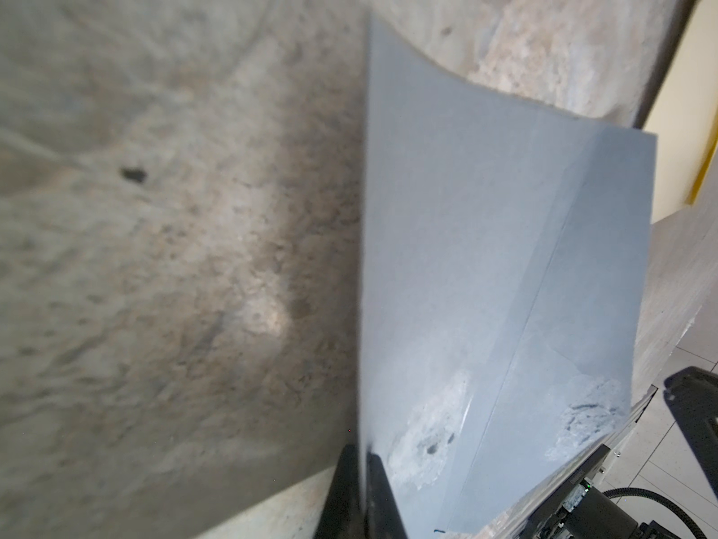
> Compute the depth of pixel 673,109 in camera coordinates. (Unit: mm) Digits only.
123
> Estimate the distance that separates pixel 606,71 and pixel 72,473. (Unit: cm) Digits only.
16.2
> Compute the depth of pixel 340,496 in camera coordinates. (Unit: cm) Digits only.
7.1
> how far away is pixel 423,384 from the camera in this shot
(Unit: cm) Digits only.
9.9
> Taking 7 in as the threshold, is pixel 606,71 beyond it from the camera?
Nope
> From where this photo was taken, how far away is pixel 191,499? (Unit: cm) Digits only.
6.8
